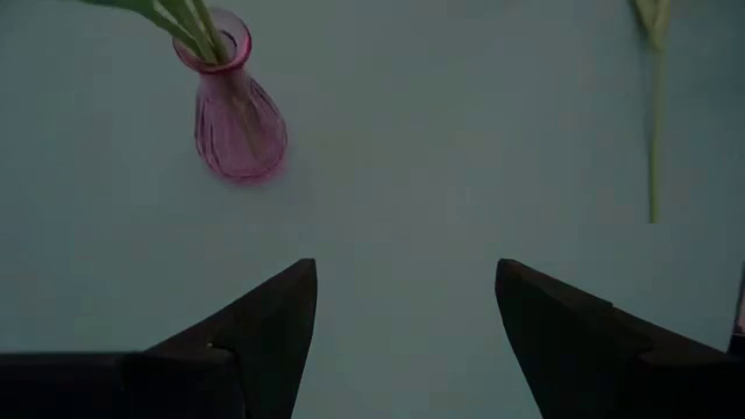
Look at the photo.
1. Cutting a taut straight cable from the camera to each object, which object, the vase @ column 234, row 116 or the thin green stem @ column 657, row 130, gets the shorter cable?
the vase
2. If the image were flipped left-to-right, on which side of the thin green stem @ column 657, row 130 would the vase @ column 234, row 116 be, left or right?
right
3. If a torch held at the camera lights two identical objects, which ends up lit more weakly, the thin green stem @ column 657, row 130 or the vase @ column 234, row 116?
the thin green stem
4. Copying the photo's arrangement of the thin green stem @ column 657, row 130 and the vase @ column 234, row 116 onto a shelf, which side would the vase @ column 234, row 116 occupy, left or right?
left
